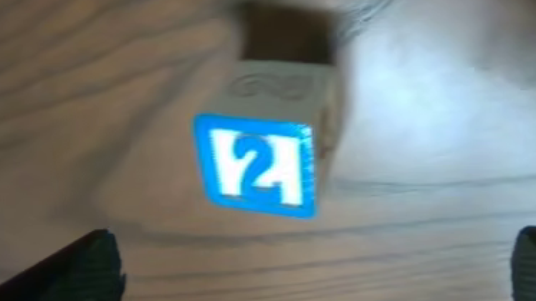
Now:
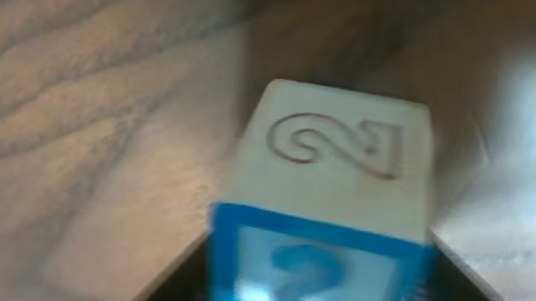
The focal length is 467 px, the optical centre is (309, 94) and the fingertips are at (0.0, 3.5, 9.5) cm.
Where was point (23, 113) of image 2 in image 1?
[103, 61]
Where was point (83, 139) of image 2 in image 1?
[144, 83]
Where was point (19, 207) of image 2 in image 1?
[84, 138]
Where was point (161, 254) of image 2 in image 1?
[189, 183]
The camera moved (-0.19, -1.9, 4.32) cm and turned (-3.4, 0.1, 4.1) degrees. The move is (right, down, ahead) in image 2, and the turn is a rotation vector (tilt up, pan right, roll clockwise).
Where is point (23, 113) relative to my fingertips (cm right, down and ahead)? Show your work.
Same point in image 1: (103, 61)
Lens distortion: small
Corrected for the turn = (103, 61) rotated by (3.4, -0.1, -4.1) degrees = (98, 48)
Disparity in x = 98 − 23 = 75 px
Pixels from centre = 98 − 309 = -211 px
Depth = (focal length × move right − pixels from centre × move ahead) / disparity = (467 × (-0.19) − (-211) × 4.32) / 75 = (-88.73 − (-911.52)) / 75 = 822.79 / 75 = 11.0 cm
Right of the camera = (x − centre x) × depth / focal length = (23 − 309) × 11.0 / 467 = -6.7 cm
Down from the camera = (y − centre y) × depth / focal length = (113 − 94) × 11.0 / 467 = 0.4 cm
From the fingertips = (right, down, depth) − fingertips = (-6.7, 0.4, 11.0) − (0.0, 3.5, 9.5) = (-6.7, -3.1, 1.5) cm
If I closed now, would that point be between the fingertips? no
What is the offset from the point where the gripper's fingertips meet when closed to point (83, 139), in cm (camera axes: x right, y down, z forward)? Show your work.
Same point in image 1: (144, 83)
Lens distortion: small
Corrected for the turn = (144, 83) rotated by (3.4, -0.1, -4.1) degrees = (141, 67)
Disparity in y = 67 − 139 = -72 px
Pixels from centre = 67 − 94 = -27 px
Depth = (focal length × move down − pixels from centre × move ahead) / disparity = (467 × (-1.9) − (-27) × 4.32) / (-72) = (-887.3 − (-116.64)) / (-72) = -770.66 / (-72) = 10.7 cm
Right of the camera = (x − centre x) × depth / focal length = (83 − 309) × 10.7 / 467 = -5.2 cm
Down from the camera = (y − centre y) × depth / focal length = (139 − 94) × 10.7 / 467 = 1.0 cm
From the fingertips = (right, down, depth) − fingertips = (-5.2, 1.0, 10.7) − (0.0, 3.5, 9.5) = (-5.2, -2.5, 1.2) cm
If I closed now, would that point be between the fingertips? no
